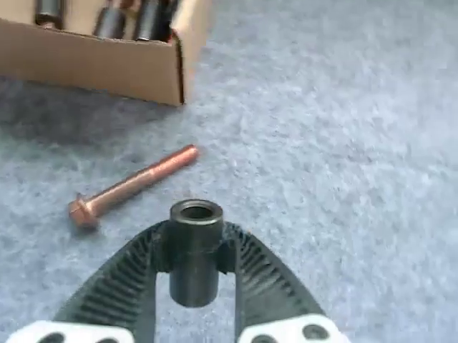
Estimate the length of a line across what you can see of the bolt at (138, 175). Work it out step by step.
Physical size: about 6.5 cm
Edges: (71, 220), (178, 150)
Size in pixels = sqrt((178 - 71)^2 + (220 - 150)^2) = 128 px
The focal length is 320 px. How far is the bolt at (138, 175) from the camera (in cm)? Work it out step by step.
Depth = focal length * physical size / size in pixels = 320 * 6.5 / 128 = 16.2 cm
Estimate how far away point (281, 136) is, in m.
0.191
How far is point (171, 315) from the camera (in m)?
0.159
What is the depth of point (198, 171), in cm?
18.1
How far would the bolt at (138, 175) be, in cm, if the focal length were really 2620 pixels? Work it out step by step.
Depth = focal length * physical size / size in pixels = 2620 * 6.5 / 128 = 133.0 cm
